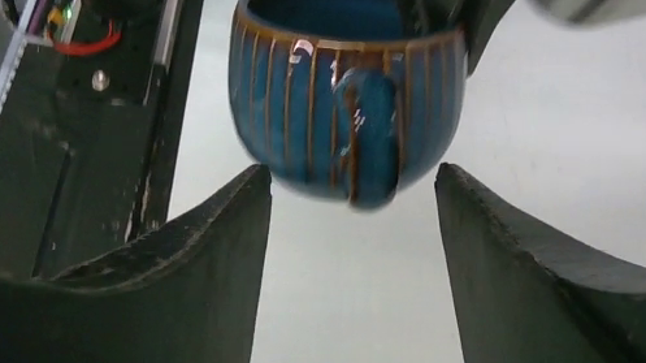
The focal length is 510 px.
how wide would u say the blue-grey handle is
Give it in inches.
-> 0.7 inches
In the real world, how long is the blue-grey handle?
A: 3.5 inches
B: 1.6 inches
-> B: 1.6 inches
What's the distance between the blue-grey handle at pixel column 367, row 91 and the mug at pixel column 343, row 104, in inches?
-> 0.3 inches
